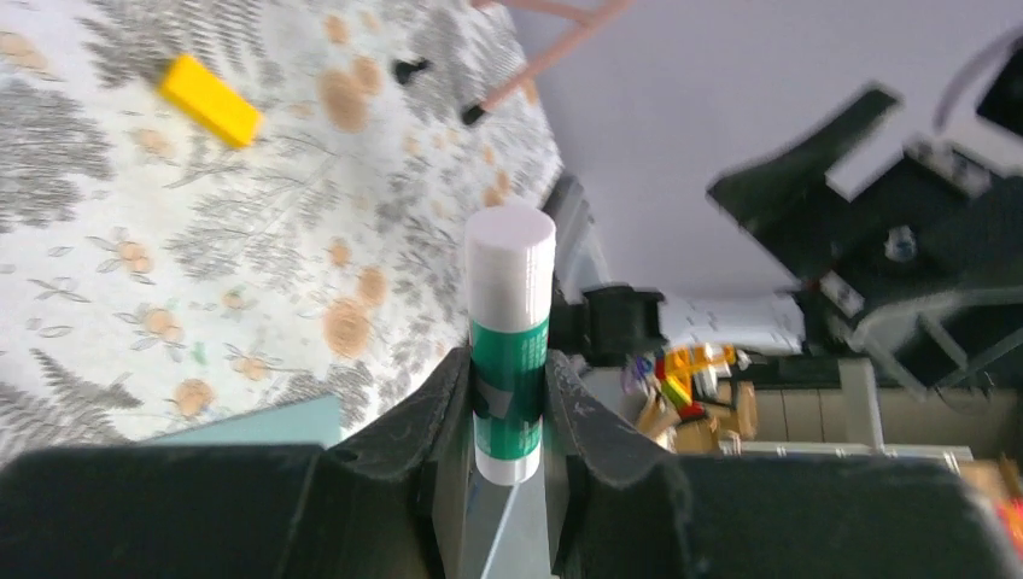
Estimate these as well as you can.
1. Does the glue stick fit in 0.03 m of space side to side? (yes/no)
Yes
